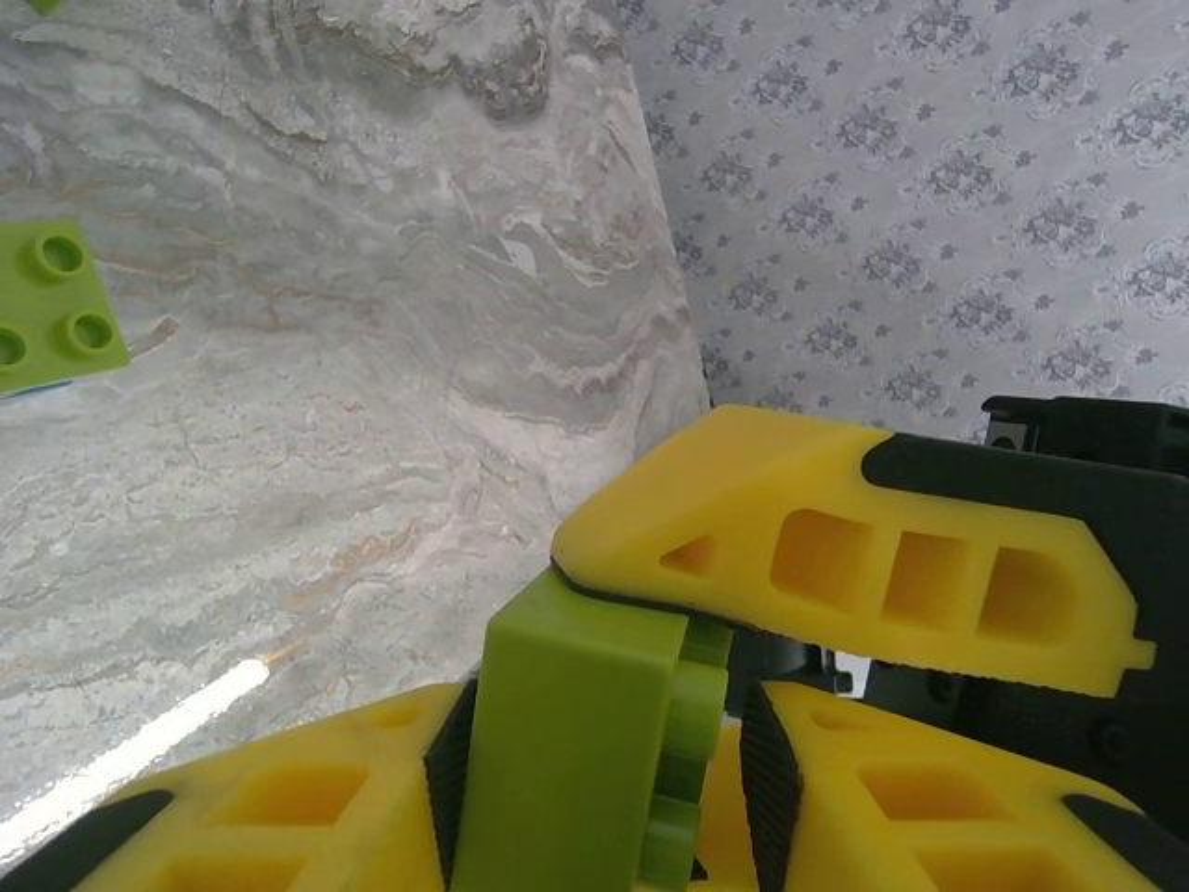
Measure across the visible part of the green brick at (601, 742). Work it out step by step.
Physical span ≈ 2.5 cm
Opposite edges: (474, 726), (708, 757)
Apparent span = √((708 − 474)² + (757 − 726)²) = 236 px
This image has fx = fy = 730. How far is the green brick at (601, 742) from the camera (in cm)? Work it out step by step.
Depth = focal length × physical span ÷ apparent span = 730 × 2.5 ÷ 236 = 7.7 cm
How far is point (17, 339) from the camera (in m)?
0.139
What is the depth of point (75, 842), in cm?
5.5
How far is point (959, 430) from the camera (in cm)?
66.6
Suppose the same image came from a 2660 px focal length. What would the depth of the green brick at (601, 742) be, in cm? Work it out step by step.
Depth = focal length × physical span ÷ apparent span = 2660 × 2.5 ÷ 236 = 28.2 cm
